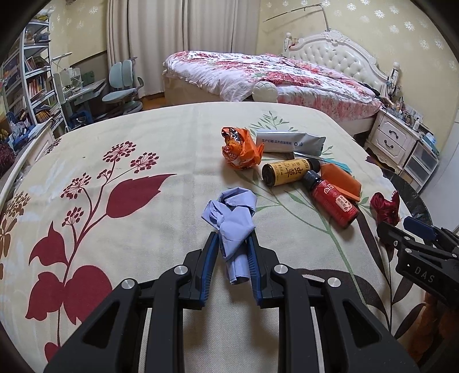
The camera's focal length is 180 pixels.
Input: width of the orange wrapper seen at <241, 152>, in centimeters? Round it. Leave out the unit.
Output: 4
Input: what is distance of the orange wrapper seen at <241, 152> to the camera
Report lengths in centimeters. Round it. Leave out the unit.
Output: 17
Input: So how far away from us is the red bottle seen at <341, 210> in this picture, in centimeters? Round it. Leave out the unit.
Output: 14
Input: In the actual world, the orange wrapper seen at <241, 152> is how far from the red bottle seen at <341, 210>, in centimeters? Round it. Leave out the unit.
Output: 11
